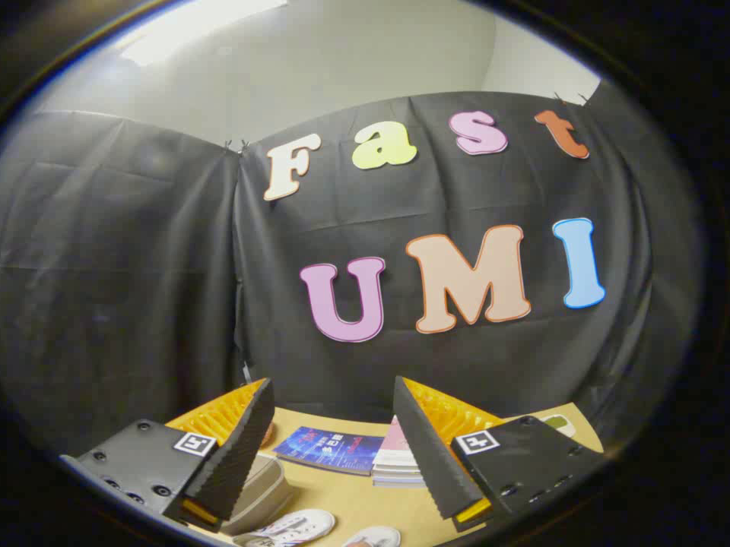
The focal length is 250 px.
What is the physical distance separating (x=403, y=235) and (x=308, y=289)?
404mm

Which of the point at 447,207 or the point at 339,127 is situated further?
the point at 339,127

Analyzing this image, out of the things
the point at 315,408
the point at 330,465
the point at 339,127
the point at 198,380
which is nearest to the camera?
the point at 330,465

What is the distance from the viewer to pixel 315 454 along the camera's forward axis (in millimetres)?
444

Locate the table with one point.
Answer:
(374,505)

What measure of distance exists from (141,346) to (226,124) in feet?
5.090

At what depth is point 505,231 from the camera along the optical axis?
0.698m

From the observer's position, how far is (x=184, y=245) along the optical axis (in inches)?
30.61

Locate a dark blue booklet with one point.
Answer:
[329,450]

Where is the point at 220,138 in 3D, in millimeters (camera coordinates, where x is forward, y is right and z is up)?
(1201, -913, 1040)

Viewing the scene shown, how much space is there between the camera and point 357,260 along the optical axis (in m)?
0.837

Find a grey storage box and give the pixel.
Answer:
[263, 493]

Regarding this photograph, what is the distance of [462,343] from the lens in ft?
2.304

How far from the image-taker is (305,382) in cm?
84.4

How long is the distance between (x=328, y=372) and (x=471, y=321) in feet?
1.756

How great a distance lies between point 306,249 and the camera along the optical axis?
0.916m

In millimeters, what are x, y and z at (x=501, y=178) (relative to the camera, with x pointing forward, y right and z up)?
(724, 486, 382)

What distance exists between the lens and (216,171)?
3.203 ft

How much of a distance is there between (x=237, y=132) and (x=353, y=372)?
5.451ft

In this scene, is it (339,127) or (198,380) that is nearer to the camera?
(198,380)
